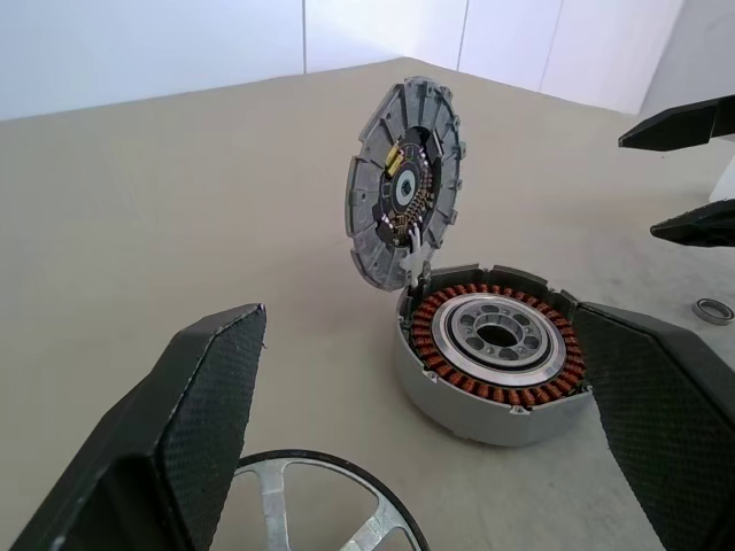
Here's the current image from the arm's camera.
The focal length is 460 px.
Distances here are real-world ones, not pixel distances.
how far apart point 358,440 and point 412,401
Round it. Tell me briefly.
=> 3 centimetres
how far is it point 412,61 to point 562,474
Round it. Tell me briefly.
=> About 79 centimetres.
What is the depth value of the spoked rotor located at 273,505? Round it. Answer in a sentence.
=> I'd say 11 centimetres.
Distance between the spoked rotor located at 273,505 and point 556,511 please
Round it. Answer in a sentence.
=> They're about 10 centimetres apart.
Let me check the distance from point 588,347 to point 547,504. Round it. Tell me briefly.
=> roughly 9 centimetres
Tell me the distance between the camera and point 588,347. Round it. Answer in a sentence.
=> That's 9 centimetres.
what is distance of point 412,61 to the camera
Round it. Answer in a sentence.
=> I'd say 81 centimetres.
